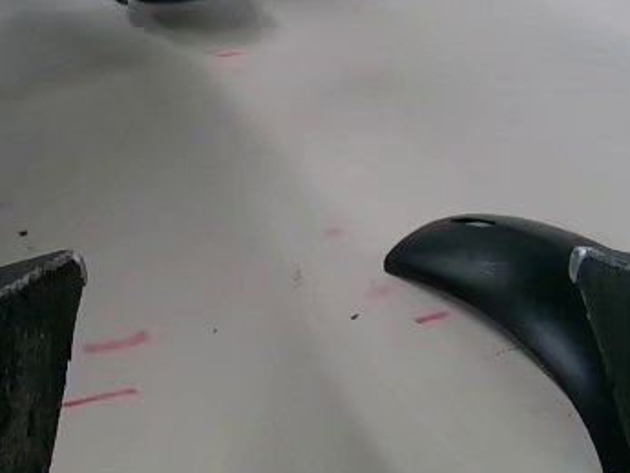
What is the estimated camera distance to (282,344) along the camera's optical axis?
22.9cm

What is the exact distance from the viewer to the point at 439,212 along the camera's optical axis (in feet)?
0.927

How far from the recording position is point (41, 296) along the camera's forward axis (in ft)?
0.273

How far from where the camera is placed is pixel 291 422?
0.671 ft

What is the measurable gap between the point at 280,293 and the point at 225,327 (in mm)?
24

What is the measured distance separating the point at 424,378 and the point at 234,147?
148 millimetres

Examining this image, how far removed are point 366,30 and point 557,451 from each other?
299 millimetres

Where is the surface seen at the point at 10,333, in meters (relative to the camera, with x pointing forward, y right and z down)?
(0.073, -0.032, 0.010)

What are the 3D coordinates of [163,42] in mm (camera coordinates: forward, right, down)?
(416, -90, -115)

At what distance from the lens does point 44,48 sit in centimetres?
41.4

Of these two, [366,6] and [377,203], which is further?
[366,6]

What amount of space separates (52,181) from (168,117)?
6.8 cm

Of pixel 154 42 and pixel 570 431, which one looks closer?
pixel 570 431

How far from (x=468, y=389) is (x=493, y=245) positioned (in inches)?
1.85

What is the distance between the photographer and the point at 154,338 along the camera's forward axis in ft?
0.755

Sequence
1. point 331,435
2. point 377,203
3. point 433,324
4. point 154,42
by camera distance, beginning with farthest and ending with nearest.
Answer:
point 154,42 → point 377,203 → point 433,324 → point 331,435

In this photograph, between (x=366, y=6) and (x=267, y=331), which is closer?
(x=267, y=331)

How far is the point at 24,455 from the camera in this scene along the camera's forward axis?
74 mm

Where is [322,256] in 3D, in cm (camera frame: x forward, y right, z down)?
(26.2, 0.2, 0.7)

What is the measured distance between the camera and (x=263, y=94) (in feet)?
1.184

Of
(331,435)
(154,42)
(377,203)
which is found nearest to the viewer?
(331,435)

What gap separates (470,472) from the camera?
0.629 ft

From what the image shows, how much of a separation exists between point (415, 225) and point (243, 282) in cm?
7.1
